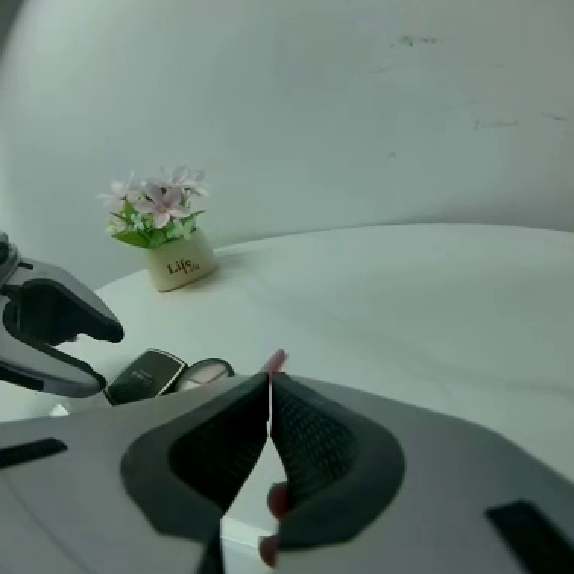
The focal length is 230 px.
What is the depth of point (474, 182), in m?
0.320
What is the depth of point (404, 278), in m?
0.247
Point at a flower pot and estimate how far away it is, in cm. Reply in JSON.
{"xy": [178, 263], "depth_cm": 35.6}
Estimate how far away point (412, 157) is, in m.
0.342
